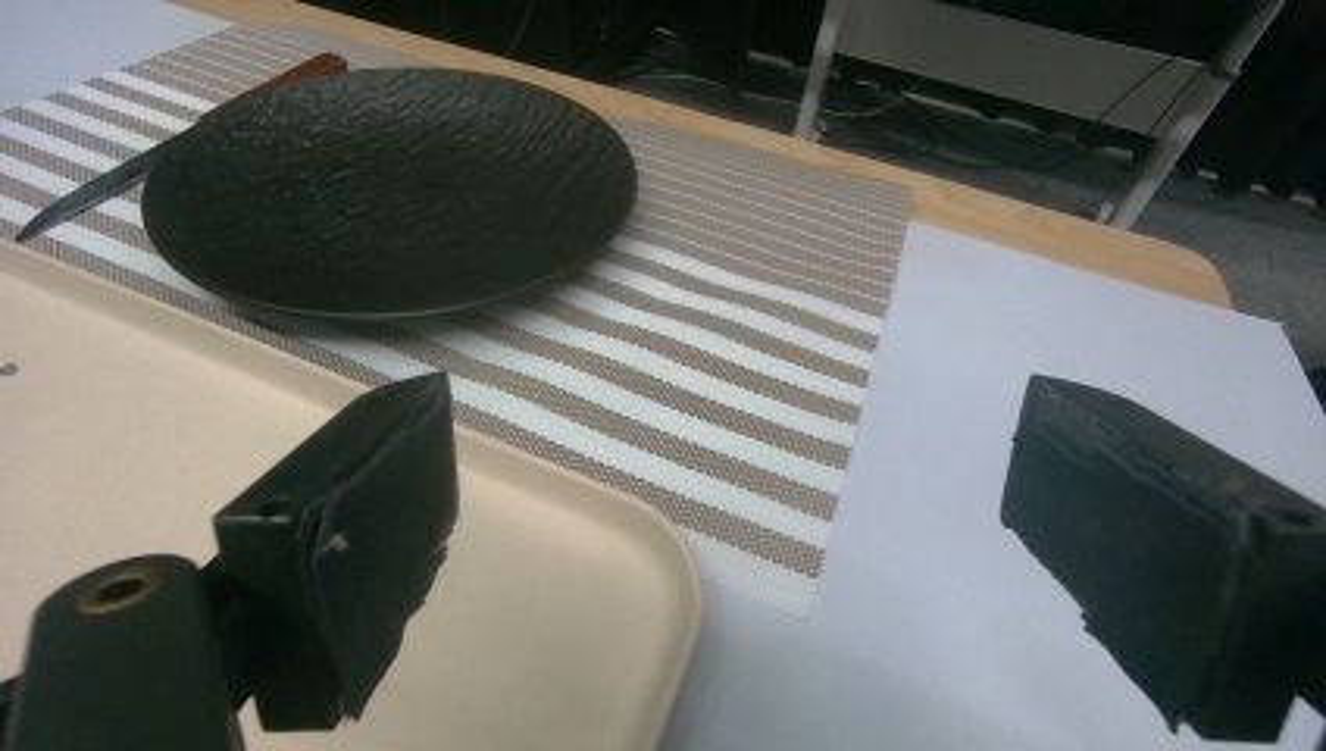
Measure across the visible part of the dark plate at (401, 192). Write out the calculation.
True size ≈ 20.2 cm
Opposite edges: (145, 192), (633, 192)
Size in the image = 633 − 145 = 488 px
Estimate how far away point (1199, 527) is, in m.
0.064
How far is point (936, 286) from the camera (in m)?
0.325
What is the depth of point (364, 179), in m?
0.324
